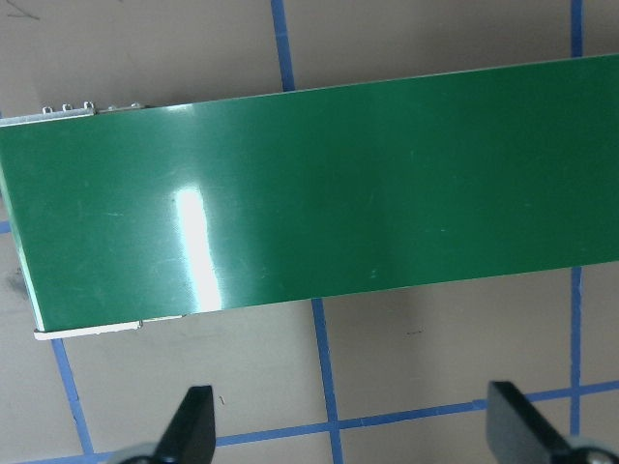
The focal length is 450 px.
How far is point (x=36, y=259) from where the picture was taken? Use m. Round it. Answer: From the viewpoint of this photo, point (x=36, y=259) is 0.32 metres away.
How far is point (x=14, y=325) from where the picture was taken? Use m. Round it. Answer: From the viewpoint of this photo, point (x=14, y=325) is 0.40 metres away.
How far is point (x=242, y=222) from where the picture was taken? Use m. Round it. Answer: From the viewpoint of this photo, point (x=242, y=222) is 0.33 metres away.
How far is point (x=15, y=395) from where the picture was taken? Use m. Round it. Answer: From the viewpoint of this photo, point (x=15, y=395) is 0.42 metres away.
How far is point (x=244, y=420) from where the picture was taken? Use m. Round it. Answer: From the viewpoint of this photo, point (x=244, y=420) is 0.43 metres away.
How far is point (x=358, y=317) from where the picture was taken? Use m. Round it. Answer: From the viewpoint of this photo, point (x=358, y=317) is 0.41 metres away.
